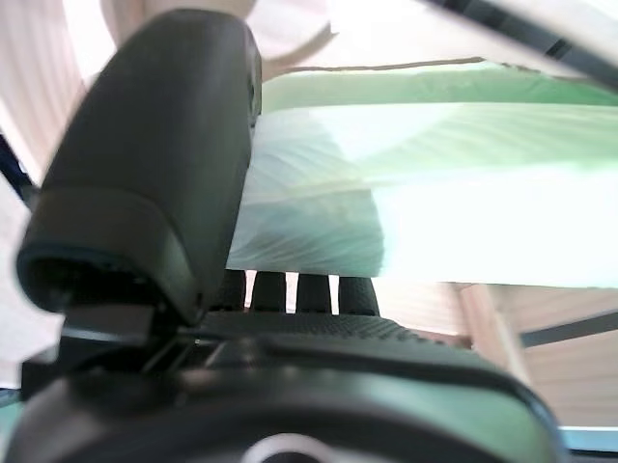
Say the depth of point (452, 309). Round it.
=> about 30 centimetres
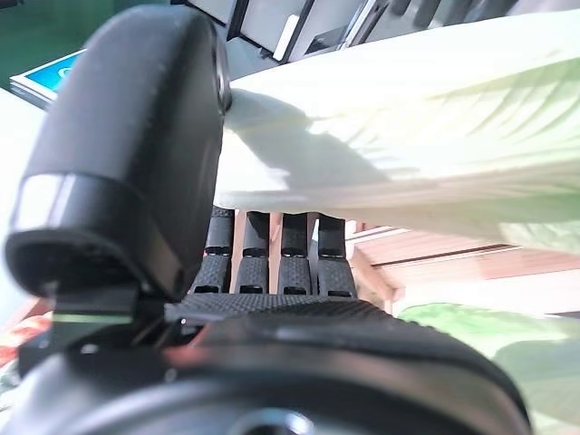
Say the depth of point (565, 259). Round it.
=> about 35 centimetres
